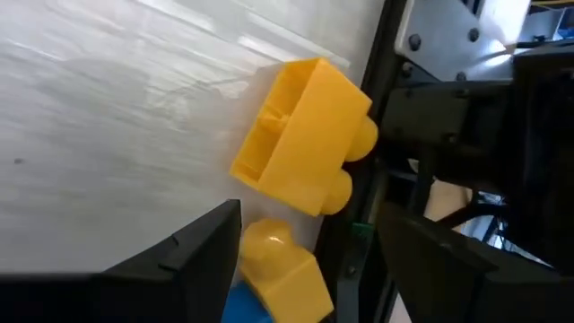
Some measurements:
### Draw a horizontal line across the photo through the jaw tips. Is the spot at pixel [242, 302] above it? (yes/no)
no

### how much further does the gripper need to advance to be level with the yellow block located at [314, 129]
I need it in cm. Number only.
4

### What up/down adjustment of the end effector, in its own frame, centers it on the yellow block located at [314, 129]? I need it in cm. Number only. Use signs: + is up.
2

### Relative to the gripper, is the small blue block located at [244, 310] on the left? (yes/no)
yes

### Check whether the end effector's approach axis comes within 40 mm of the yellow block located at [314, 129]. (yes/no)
yes

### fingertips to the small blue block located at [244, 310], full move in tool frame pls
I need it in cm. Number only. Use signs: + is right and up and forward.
[-3, -6, 1]

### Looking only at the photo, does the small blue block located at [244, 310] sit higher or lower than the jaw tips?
lower

